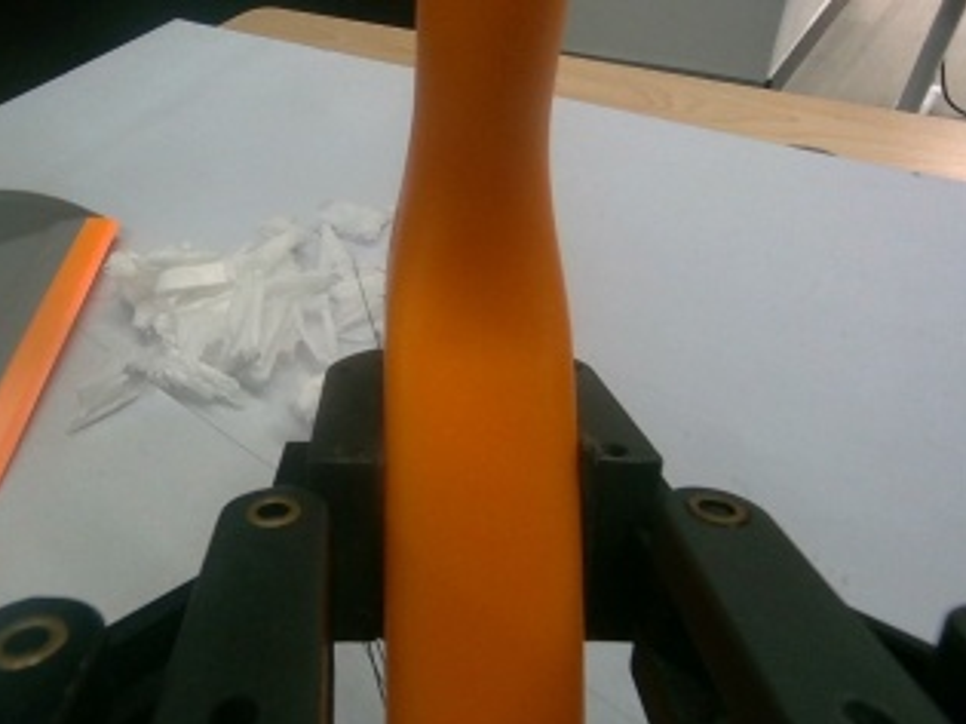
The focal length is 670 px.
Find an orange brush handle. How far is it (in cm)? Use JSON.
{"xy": [483, 498], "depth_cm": 7.5}
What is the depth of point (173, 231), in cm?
37.0
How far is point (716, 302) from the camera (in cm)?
27.5
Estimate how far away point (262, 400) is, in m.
0.274
